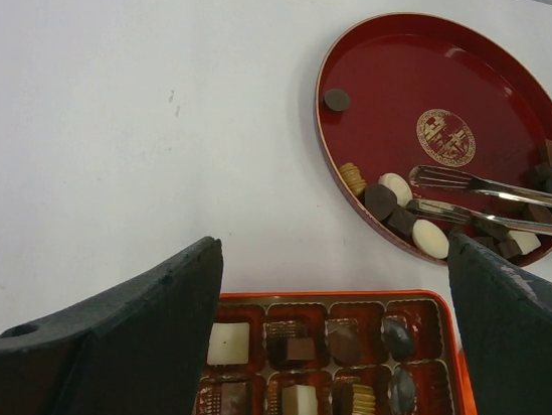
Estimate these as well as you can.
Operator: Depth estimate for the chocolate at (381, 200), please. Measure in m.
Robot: Somewhere near 0.379 m.
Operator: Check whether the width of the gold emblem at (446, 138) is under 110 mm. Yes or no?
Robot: yes
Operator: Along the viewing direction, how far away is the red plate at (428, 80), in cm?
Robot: Close to 48.8 cm.
